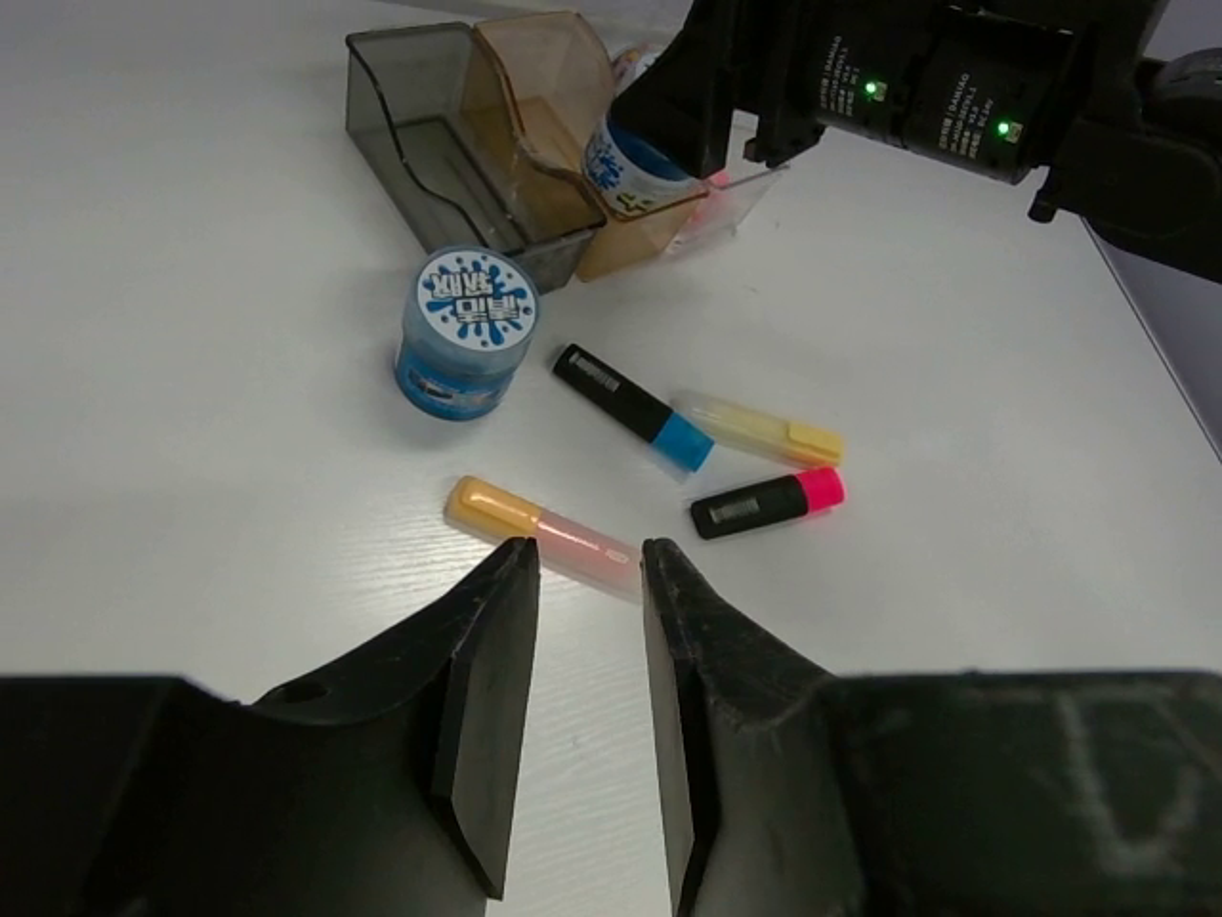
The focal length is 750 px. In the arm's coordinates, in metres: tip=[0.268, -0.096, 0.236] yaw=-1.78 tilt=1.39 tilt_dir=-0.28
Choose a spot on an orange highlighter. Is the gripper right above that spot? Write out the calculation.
Orange highlighter: at (579, 553)
Spot straight below the gripper: (422, 728)
Error right in the image ≈ 0.070 m
Error up in the image ≈ 0.090 m
Image right, in the arm's axes = (cos(yaw), sin(yaw)) = (cos(-1.78), sin(-1.78)) = (-0.208, -0.978)
Image up, in the arm's axes = (-sin(yaw), cos(yaw)) = (0.978, -0.208)
Move = error right * image right + error up * image up = 0.070 * (-0.208, -0.978) + 0.090 * (0.978, -0.208) = (0.073, -0.087) m
Target = tip + move = (0.268, -0.096) + (0.073, -0.087) = (0.341, -0.183) m
Length of the move = sqrt(0.073^2 + (-0.087)^2) = 0.114 m
Lined up (within 0.02 m)? 0.114 >= 0.02, so no
